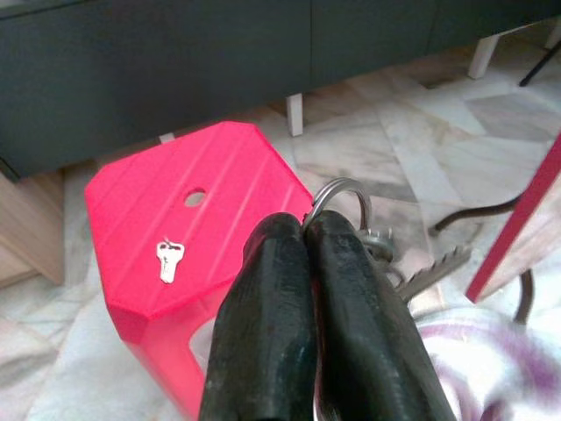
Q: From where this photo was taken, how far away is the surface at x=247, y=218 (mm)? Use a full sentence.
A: The surface at x=247, y=218 lies at roughly 407mm from the camera.
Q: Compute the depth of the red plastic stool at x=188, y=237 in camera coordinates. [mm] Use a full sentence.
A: The distance between the lens and the red plastic stool at x=188, y=237 is 396mm.
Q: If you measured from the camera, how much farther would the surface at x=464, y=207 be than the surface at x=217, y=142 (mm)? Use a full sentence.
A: Taking the surface at x=217, y=142 as the reference, the surface at x=464, y=207 is farther away by 425mm.
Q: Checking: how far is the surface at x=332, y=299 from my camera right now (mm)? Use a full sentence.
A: Seen from the camera, the surface at x=332, y=299 lies at a depth of 61mm.
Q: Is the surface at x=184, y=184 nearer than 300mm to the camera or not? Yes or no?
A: No
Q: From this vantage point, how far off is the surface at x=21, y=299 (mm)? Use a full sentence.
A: From the viewpoint of this photo, the surface at x=21, y=299 is 874mm away.
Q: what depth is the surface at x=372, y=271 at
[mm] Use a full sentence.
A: The camera sees the surface at x=372, y=271 at a depth of 66mm.
